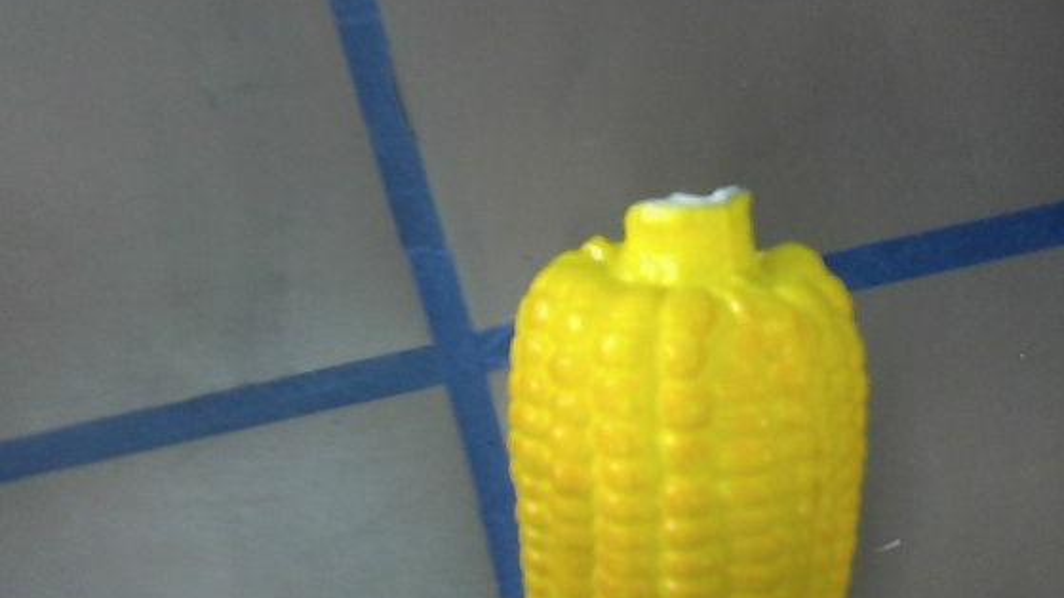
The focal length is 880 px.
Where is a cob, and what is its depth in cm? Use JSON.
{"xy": [688, 387], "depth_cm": 11.3}
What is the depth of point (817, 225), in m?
0.202
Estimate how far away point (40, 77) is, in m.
0.193
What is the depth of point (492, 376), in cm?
20.9
